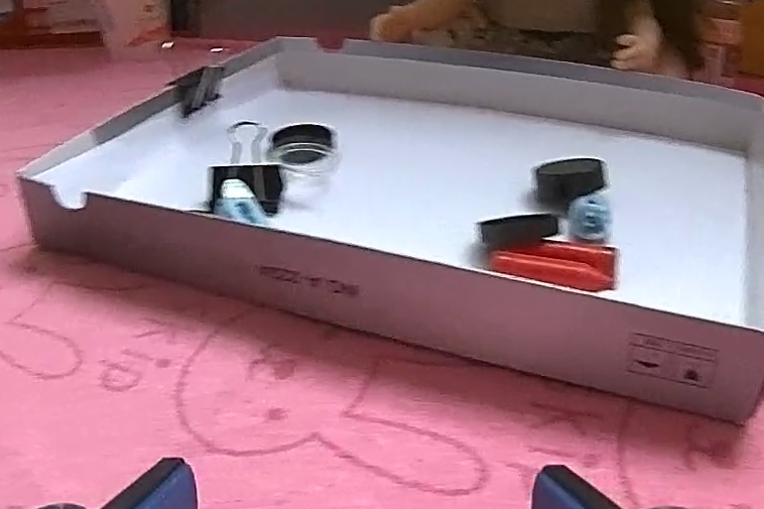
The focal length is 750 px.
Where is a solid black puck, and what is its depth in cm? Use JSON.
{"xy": [561, 179], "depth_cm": 32.1}
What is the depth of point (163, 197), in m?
0.344
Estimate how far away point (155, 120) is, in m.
0.380
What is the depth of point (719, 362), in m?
0.201
